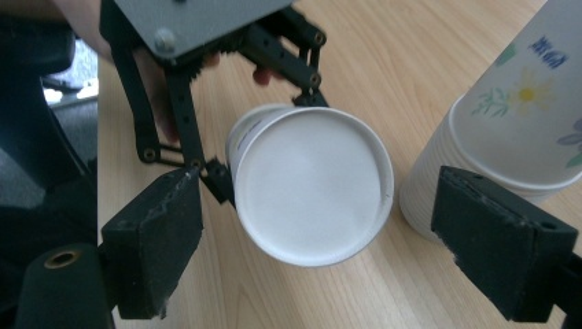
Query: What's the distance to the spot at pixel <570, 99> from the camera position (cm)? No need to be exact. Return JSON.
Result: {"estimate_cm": 11}
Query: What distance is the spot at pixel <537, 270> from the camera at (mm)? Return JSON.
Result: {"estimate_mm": 61}
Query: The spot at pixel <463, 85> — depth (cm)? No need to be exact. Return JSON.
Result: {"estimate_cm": 33}
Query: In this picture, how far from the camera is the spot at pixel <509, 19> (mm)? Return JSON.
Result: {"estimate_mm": 391}
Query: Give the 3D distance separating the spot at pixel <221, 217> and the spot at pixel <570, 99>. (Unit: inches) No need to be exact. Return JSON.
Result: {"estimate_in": 9}
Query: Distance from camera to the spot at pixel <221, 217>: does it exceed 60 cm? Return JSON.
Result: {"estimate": false}
